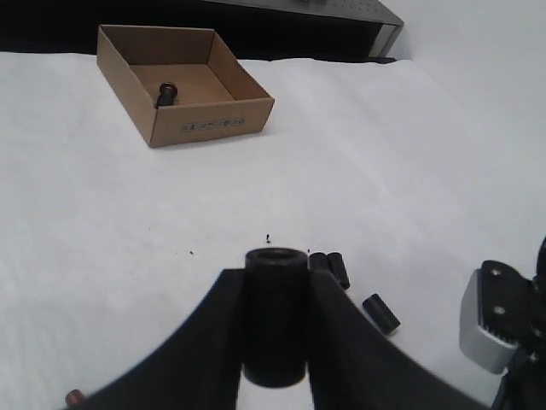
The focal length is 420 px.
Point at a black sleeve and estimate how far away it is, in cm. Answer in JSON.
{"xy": [275, 324], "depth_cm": 10.6}
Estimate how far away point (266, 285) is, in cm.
10.6
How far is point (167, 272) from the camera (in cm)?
33.8
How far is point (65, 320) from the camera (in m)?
0.285
